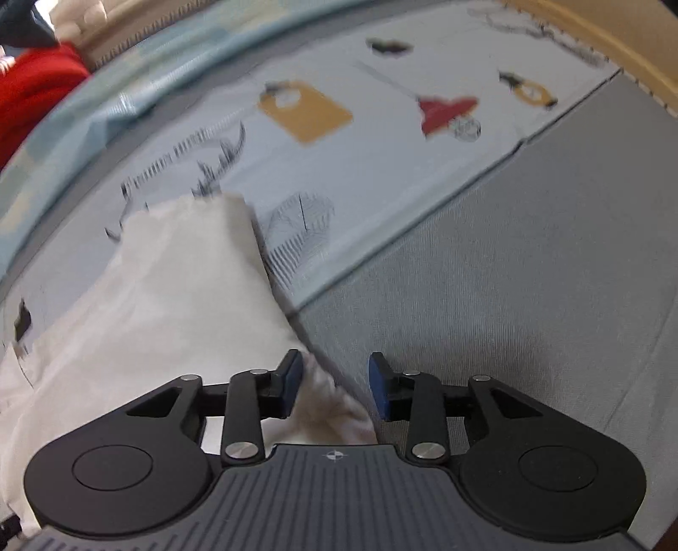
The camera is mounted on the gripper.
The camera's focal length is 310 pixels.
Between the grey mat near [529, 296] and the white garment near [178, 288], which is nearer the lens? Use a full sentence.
Between the white garment near [178, 288] and the grey mat near [529, 296], the lens is nearest to the grey mat.
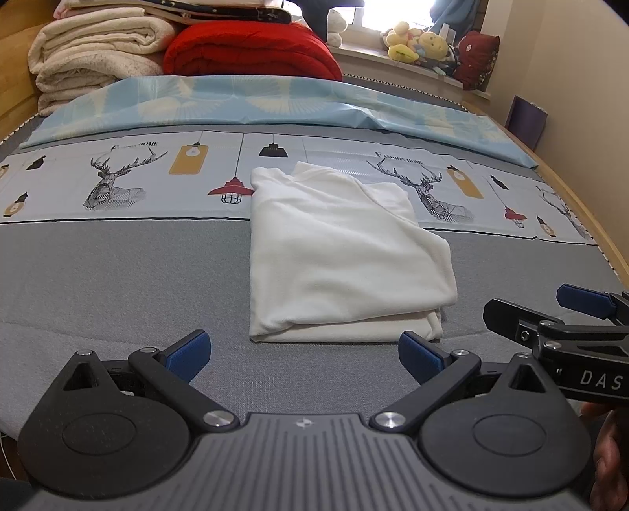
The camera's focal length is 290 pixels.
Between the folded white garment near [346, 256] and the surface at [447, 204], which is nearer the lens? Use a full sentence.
Between the surface at [447, 204] and the folded white garment near [346, 256], the lens is nearest to the folded white garment near [346, 256].
